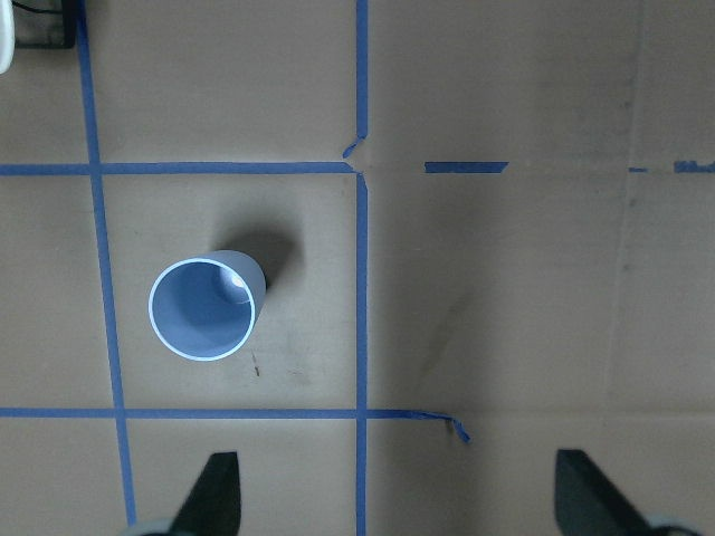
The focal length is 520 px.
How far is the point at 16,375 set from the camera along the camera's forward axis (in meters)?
0.508

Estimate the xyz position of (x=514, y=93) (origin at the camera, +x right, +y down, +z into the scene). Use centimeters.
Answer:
(13.2, -15.1, 44.9)

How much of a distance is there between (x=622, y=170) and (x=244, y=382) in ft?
1.329

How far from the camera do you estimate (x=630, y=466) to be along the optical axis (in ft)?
1.710

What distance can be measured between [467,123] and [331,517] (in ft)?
1.365

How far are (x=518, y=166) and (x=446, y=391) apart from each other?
22.4 centimetres

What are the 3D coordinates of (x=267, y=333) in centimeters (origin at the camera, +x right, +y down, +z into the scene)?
(-9.1, 6.4, 49.8)

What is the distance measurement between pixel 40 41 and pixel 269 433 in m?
0.410

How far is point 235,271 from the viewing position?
40.2 cm

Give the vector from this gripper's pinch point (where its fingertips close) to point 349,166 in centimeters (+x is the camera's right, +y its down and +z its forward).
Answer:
(-2.4, -14.9, 30.3)

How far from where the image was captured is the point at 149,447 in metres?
0.523

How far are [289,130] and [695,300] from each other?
40.8 centimetres

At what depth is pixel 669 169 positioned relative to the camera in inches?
18.12

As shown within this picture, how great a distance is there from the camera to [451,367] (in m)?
0.502

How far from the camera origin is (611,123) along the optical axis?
0.453m

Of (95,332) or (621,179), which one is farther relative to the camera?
(95,332)

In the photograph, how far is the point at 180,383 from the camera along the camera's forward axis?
50.9cm

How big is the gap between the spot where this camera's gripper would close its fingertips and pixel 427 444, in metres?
0.382

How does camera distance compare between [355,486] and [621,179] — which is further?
[355,486]

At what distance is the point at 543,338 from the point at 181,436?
371 millimetres

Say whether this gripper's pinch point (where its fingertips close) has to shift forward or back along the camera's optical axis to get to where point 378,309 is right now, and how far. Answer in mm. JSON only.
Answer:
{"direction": "forward", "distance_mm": 330}

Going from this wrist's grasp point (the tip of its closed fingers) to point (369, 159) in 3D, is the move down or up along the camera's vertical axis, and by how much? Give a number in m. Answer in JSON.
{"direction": "up", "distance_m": 0.155}

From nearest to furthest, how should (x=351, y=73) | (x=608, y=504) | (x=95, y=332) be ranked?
(x=608, y=504)
(x=351, y=73)
(x=95, y=332)

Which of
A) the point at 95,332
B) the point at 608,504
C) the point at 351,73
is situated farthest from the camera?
the point at 95,332

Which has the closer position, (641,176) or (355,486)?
(641,176)

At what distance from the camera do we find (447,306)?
0.489 meters

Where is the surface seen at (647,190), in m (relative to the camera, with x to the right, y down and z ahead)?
(0.256, -0.069, 0.464)
